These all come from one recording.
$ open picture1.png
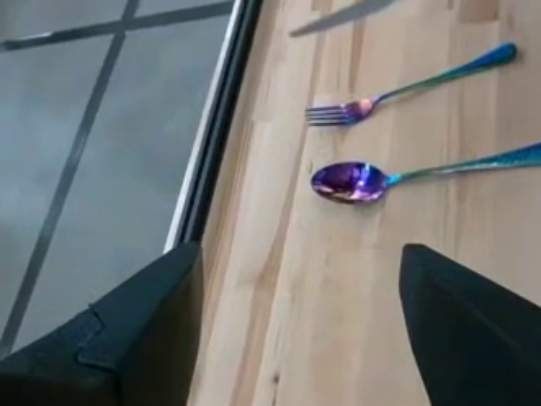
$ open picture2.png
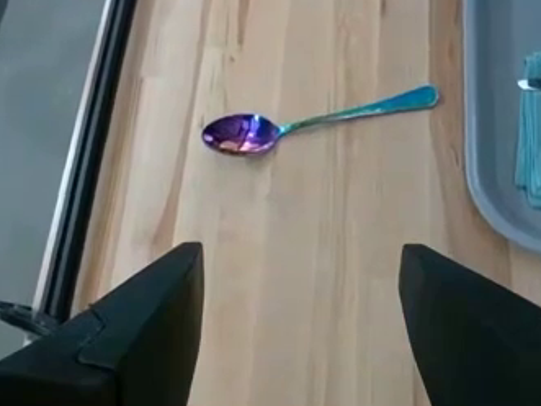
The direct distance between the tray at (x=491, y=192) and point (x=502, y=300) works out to 0.34 m.
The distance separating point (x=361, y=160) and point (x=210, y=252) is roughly 0.15 m.
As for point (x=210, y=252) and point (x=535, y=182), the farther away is point (x=210, y=252).
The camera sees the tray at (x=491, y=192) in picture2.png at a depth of 0.39 m.
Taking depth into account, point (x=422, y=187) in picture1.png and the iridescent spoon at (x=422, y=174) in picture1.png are 0.01 m apart.
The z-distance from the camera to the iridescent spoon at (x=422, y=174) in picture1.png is 0.47 m.
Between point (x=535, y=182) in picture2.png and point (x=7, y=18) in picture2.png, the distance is 2.11 m.
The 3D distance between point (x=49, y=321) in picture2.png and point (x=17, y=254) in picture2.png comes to 1.28 m.
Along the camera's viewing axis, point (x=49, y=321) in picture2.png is 0.47 m out.
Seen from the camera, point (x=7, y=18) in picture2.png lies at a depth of 1.97 m.
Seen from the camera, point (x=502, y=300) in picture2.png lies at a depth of 0.08 m.
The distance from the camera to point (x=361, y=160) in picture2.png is 0.45 m.
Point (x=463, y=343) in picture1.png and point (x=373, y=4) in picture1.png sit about 0.55 m from each other.
